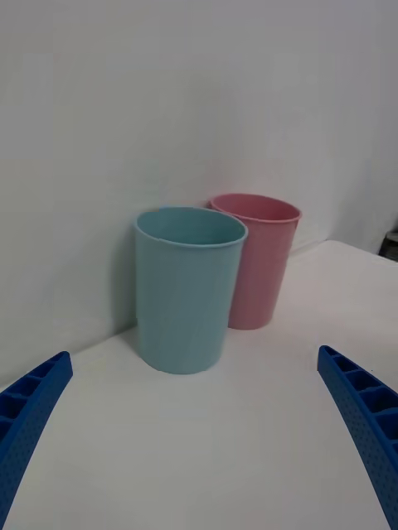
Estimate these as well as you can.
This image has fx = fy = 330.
> Does the light blue bin @ <186, 273> stretch wider than 9 centimetres? True or false?
True
> How much does the light blue bin @ <186, 273> measure along its longest side in cm?
26.7 centimetres
> Which sits in front relative to the camera, the light blue bin @ <186, 273> or the pink bin @ <271, 228>?
The light blue bin
